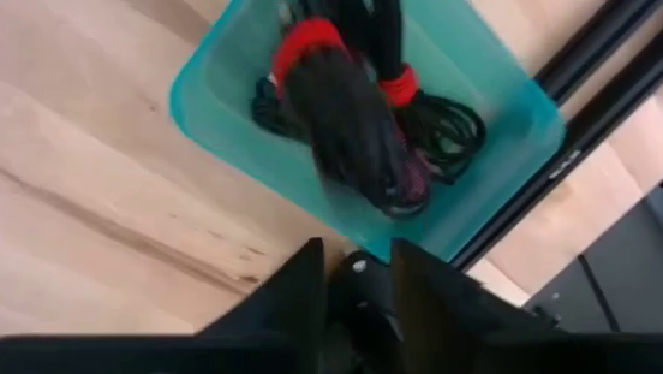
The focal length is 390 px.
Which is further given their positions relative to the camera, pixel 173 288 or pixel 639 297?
pixel 639 297

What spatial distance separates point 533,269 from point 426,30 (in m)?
0.242

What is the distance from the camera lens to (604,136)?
0.292 meters

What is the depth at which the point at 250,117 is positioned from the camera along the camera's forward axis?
9.43 inches

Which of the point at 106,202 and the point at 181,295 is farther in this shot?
the point at 181,295

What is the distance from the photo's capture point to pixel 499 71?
26.9cm

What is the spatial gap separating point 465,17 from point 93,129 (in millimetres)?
236

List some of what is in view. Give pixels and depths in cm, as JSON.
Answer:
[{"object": "teal bin", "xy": [221, 100], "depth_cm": 23.1}]

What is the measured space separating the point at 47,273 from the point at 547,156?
0.321 meters

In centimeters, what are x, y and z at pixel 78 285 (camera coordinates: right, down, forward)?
(-17.0, 6.6, 25.8)

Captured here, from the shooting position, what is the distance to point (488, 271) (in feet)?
1.127

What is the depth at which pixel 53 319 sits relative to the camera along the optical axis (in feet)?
0.866

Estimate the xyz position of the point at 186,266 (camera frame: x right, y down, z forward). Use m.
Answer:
(-0.102, 0.056, 0.272)

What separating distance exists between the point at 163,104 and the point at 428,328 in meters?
0.202

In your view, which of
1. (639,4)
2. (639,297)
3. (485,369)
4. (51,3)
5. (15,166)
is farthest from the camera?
(639,297)

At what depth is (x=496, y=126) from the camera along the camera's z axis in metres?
0.269

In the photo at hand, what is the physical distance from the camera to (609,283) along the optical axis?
6.152ft

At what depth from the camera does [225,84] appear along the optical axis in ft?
0.746
